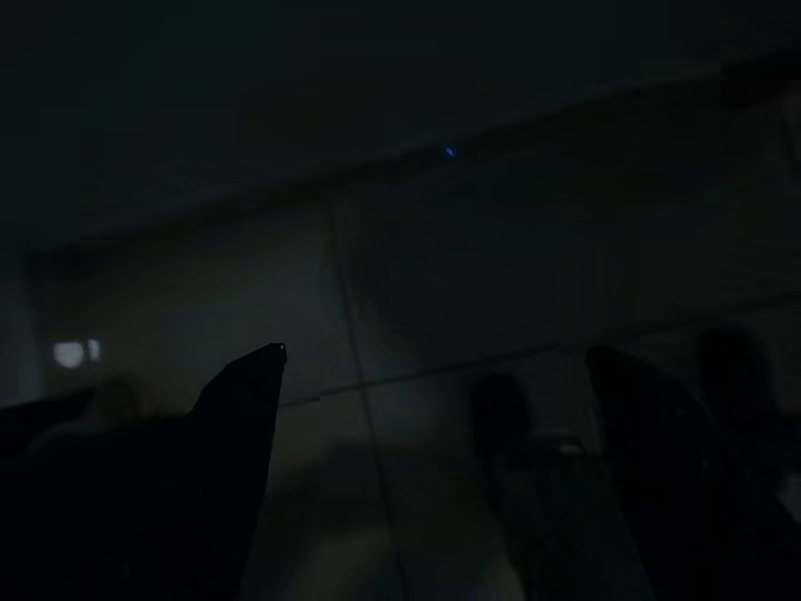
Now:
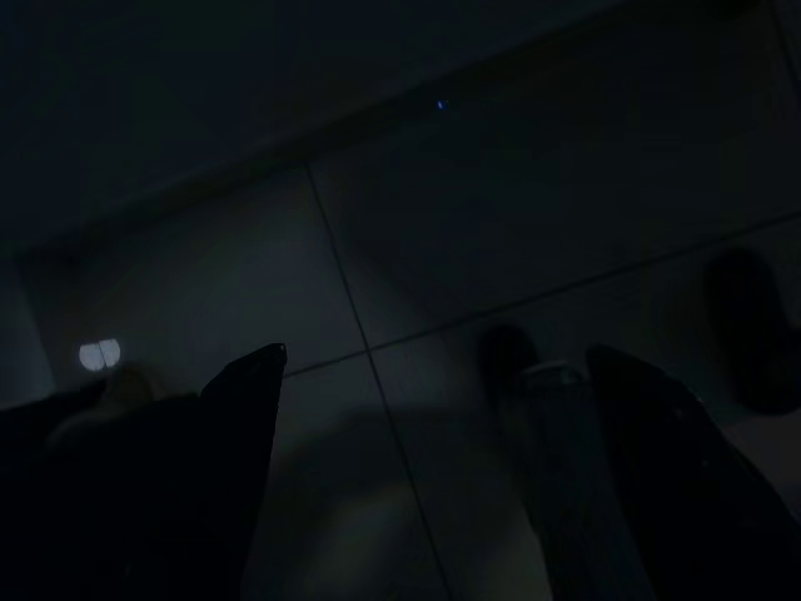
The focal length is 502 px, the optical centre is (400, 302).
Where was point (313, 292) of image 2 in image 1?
[314, 322]
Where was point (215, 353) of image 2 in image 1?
[210, 372]
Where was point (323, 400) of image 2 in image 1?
[312, 430]
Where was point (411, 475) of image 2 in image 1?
[391, 514]
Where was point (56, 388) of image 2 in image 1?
[46, 392]
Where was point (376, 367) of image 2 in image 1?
[368, 403]
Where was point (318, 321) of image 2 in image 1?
[316, 351]
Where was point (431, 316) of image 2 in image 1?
[428, 358]
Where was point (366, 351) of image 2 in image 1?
[360, 386]
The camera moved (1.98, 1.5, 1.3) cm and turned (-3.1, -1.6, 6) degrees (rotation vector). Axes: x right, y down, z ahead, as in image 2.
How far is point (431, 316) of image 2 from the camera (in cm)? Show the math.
In image 1: (428, 358)
Lens distortion: small
Without the rotation = (428, 358) rotated by (3.1, 1.6, -6) degrees = (446, 327)
Parallax in x = 446 − 431 = 15 px
Pixels from centre = 446 − 400 = 46 px
Depth = (focal length × move right − pixels from centre × move ahead) ÷ parallax = (502 × 1.98 − 46 × 1.3) ÷ 15 = (993.96 − 59.8) ÷ 15 = 934.16 ÷ 15 = 62.3 cm
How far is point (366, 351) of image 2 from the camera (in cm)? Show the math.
In image 1: (360, 386)
Lens distortion: small
Without the rotation = (360, 386) rotated by (3.1, 1.6, -6) degrees = (382, 361)
Parallax in x = 382 − 366 = 16 px
Pixels from centre = 382 − 400 = -18 px
Depth = (focal length × move right − pixels from centre × move ahead) ÷ parallax = (502 × 1.98 − (-18) × 1.3) ÷ 16 = (993.96 − (-23.4)) ÷ 16 = 1017.36 ÷ 16 = 63.6 cm
